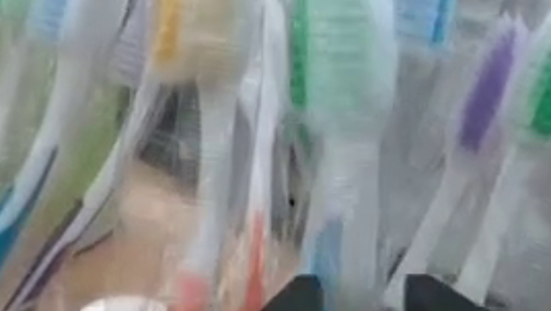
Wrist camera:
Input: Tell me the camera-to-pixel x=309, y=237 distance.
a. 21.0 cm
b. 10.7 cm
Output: b
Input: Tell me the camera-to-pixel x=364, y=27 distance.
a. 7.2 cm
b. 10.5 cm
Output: b
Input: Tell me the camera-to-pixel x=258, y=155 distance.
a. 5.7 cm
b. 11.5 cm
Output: b
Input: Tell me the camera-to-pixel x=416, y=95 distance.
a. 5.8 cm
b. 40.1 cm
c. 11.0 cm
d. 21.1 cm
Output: c
